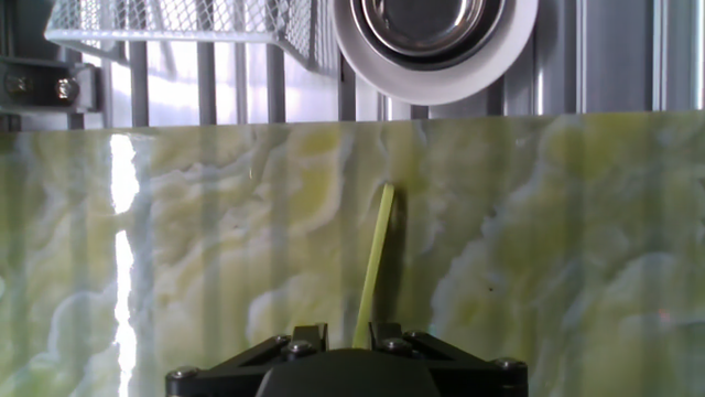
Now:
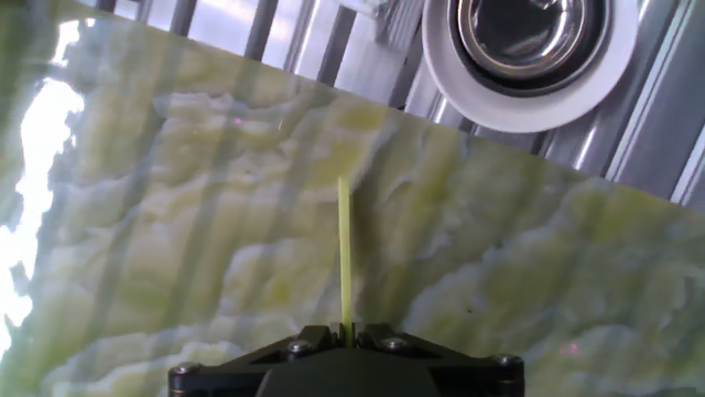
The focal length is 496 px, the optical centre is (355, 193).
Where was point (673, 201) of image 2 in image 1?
[654, 110]
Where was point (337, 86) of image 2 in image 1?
[288, 121]
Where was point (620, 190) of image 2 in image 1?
[591, 118]
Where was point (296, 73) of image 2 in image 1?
[249, 123]
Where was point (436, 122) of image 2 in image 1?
[389, 120]
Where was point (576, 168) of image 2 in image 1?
[539, 113]
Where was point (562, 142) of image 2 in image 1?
[515, 96]
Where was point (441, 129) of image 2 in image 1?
[395, 125]
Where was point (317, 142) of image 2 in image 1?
[288, 177]
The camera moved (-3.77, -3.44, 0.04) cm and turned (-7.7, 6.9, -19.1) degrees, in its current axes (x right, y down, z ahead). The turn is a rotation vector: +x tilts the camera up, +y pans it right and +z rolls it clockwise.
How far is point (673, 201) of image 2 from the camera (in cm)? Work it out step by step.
Same point in image 1: (654, 110)
Lens distortion: small
Without the rotation = (654, 110) rotated by (7.7, -6.9, 19.1) degrees = (603, 138)
Parallax in x = 603 - 673 = -70 px
Pixels from centre = 603 - 355 = 248 px
Depth = (focal length * move right - pixels from centre * move ahead) / parallax = (496 * (-3.77) - 248 * 0.04) / (-70) = (-1869.92 - 9.92) / (-70) = -1879.84 / (-70) = 26.9 cm
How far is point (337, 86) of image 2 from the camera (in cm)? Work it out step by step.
Same point in image 1: (288, 121)
Lens distortion: small
Without the rotation = (288, 121) rotated by (7.7, -6.9, 19.1) degrees = (264, 21)
Parallax in x = 264 - 337 = -73 px
Pixels from centre = 264 - 355 = -91 px
Depth = (focal length * move right - pixels from centre * move ahead) / parallax = (496 * (-3.77) - (-91) * 0.04) / (-73) = (-1869.92 - (-3.64)) / (-73) = -1866.28 / (-73) = 25.6 cm
